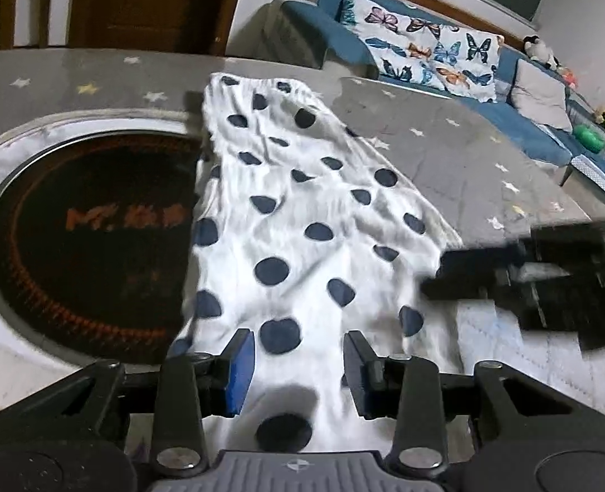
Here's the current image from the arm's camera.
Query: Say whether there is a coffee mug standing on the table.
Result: No, there is no coffee mug on the table.
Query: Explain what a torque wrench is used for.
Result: A torque wrench is used to tighten bolts or nuts to a specific torque.
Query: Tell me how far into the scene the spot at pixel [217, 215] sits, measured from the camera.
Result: 0.264 metres
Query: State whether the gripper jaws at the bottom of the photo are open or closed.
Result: The gripper jaws are open, with a gap between them.
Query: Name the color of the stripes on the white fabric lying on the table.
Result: It has dark polka dots, not stripes.
